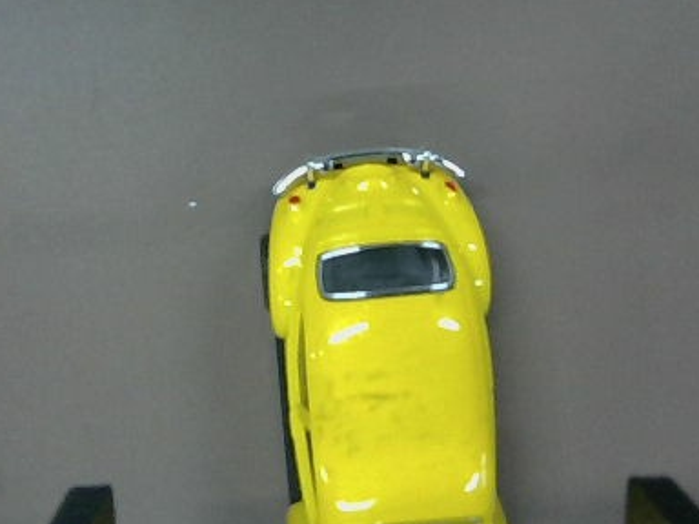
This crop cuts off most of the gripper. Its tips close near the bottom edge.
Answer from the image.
how far forward must the claw go to be level with the car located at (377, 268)
Answer in a sentence. -> Looking down the gripper's axis, the fingertips are behind the car by 9 millimeters.
Check whether the end effector's approach axis comes within 20 millimeters of the car. Reply YES or NO. -> NO
